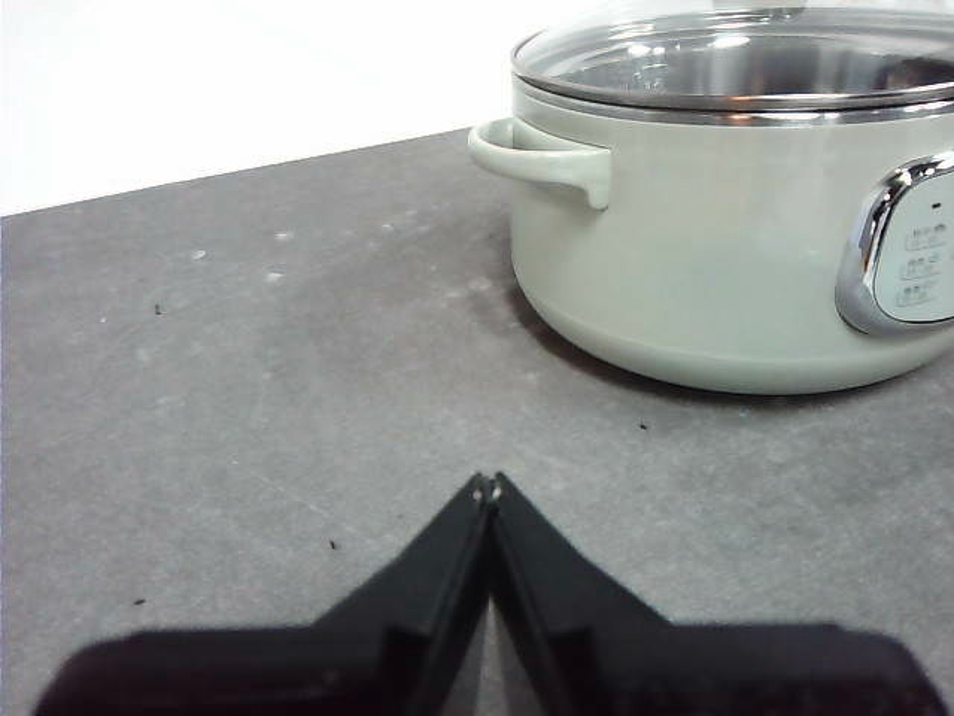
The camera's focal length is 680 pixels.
Prompt: vertical offset, wrist-cam image, gripper line to the pot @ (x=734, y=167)
Response: That's 50 millimetres up, gripper frame.

Prompt: lateral offset of the pot from the gripper fingers?
Response: Just about 91 millimetres right.

Prompt: gripper pushed 300 millimetres where it points... still short of the pot? Return a boolean.
Response: false

